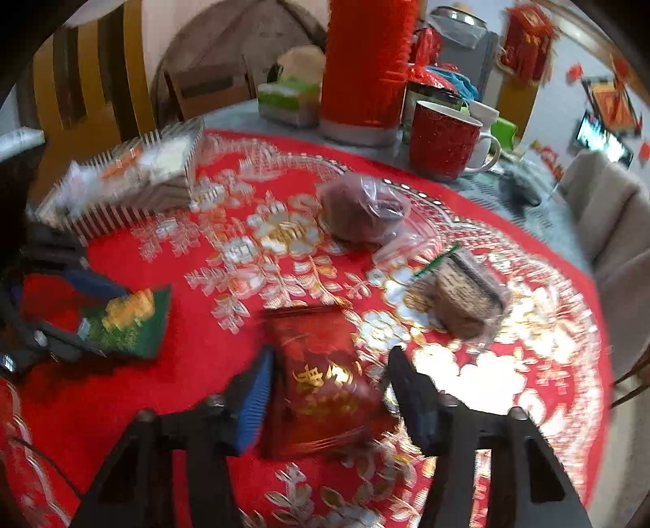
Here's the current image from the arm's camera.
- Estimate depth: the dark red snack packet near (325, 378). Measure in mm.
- 95 mm.
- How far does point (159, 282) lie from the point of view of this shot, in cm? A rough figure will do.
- 15 cm.
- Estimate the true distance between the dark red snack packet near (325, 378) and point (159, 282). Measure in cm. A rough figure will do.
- 14 cm.
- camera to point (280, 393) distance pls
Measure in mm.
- 100 mm.
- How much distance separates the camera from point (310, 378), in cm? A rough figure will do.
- 9 cm.
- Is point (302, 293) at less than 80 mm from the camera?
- No.
